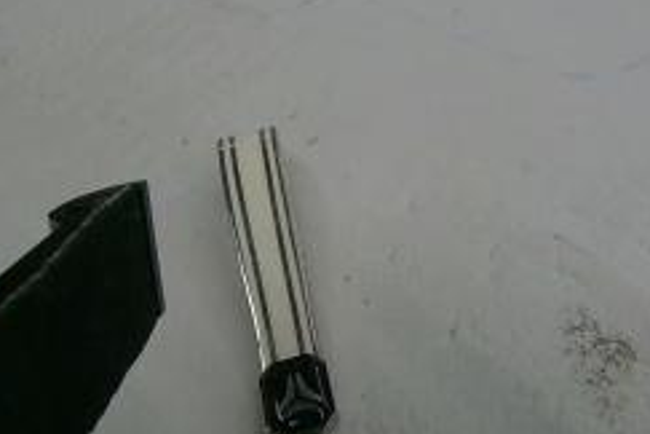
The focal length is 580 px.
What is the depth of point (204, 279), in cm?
16.4
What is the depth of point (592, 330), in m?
0.147
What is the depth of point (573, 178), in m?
0.179
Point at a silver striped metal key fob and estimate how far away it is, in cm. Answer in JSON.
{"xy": [298, 405], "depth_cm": 13.1}
